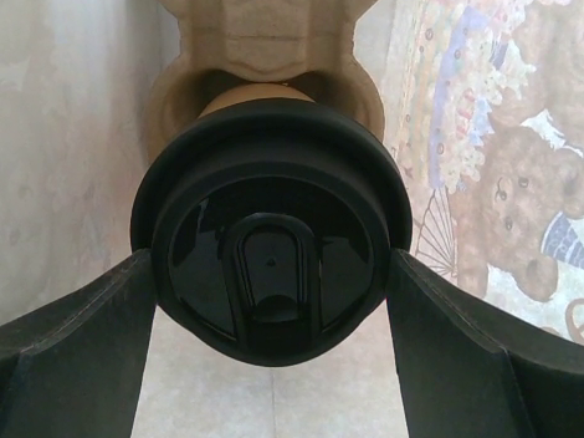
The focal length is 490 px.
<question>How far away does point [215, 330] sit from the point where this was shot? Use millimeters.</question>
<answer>About 150mm from the camera.</answer>
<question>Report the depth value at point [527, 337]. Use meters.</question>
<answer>It's roughly 0.085m from the lens.</answer>
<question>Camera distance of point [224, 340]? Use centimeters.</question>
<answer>The depth is 15.2cm.</answer>
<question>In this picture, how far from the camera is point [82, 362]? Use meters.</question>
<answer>About 0.089m from the camera.</answer>
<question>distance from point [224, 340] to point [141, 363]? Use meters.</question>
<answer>About 0.031m.</answer>
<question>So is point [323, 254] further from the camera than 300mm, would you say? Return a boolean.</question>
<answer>False</answer>
